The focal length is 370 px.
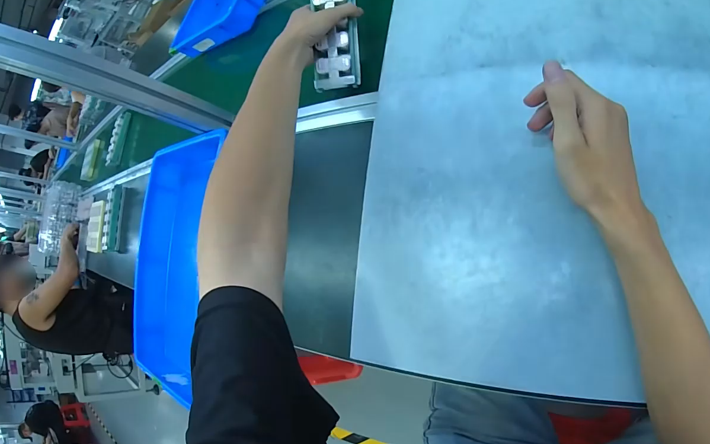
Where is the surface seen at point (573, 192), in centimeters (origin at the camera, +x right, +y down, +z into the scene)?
(15.7, -2.5, 23.0)

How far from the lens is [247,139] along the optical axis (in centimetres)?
29.7

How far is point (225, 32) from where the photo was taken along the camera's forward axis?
2.315ft

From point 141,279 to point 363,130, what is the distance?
52.6 cm

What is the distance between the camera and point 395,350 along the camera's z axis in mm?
351

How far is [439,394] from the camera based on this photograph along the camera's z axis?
50.2cm

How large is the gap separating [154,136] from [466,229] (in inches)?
56.47

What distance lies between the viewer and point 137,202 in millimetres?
965

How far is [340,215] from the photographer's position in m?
0.46

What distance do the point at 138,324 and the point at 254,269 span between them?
561 millimetres

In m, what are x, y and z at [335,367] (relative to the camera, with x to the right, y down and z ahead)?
(-0.083, 0.529, 1.263)

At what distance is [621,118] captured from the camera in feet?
0.70

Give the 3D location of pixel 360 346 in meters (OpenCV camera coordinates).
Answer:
(0.004, 0.133, 0.375)

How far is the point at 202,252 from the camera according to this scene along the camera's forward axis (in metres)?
0.26

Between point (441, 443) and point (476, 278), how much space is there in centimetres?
31.6

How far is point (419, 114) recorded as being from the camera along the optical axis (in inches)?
14.99

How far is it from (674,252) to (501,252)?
162mm
